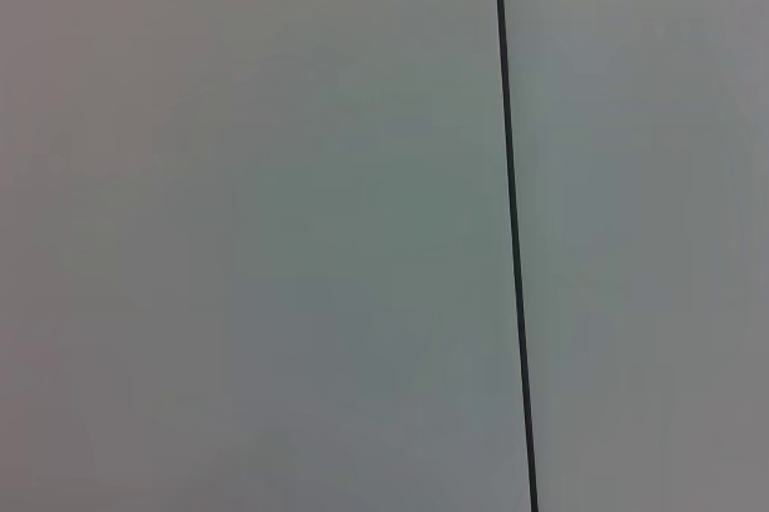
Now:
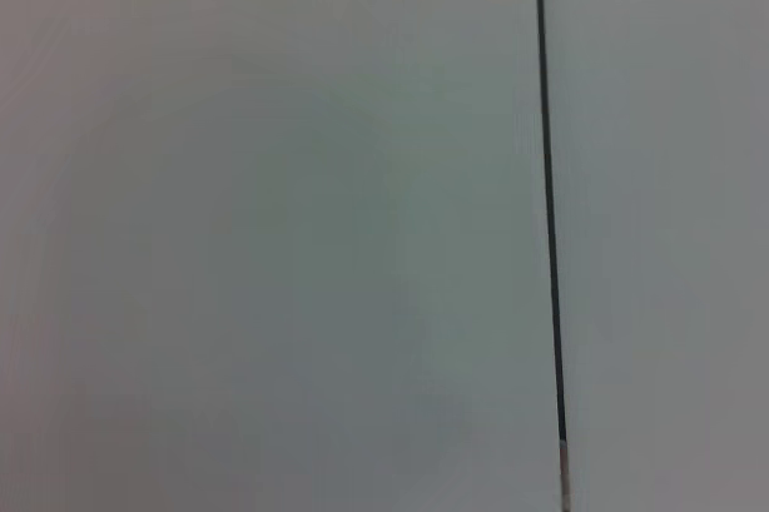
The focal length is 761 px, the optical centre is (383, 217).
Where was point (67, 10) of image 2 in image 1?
[46, 105]
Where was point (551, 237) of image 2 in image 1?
[520, 327]
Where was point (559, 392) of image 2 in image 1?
[530, 484]
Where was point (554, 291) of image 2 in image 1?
[524, 381]
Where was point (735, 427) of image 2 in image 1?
out of view
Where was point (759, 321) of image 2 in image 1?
[725, 412]
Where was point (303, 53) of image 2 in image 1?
[277, 146]
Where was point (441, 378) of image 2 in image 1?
[413, 470]
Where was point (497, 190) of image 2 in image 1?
[467, 281]
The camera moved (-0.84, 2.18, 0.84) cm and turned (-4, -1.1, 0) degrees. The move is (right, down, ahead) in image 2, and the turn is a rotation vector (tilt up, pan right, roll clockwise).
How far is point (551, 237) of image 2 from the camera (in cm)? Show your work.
Same point in image 1: (520, 327)
Lens distortion: small
Without the rotation = (520, 327) rotated by (4, 1.1, 0) degrees = (534, 274)
Disparity in y = 274 - 237 = 37 px
Pixels from centre = 274 - 217 = 57 px
Depth = (focal length * move down - pixels from centre * move ahead) / disparity = (761 * 2.18 - 57 * 0.84) / 37 = (1658.98 - 47.88) / 37 = 1611.1 / 37 = 43.5 cm
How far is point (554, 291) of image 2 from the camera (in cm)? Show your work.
Same point in image 1: (524, 381)
Lens distortion: small
Without the rotation = (524, 381) rotated by (4, 1.1, 0) degrees = (537, 327)
Disparity in y = 327 - 291 = 36 px
Pixels from centre = 327 - 217 = 110 px
Depth = (focal length * move down - pixels from centre * move ahead) / disparity = (761 * 2.18 - 110 * 0.84) / 36 = (1658.98 - 92.4) / 36 = 1566.58 / 36 = 43.5 cm
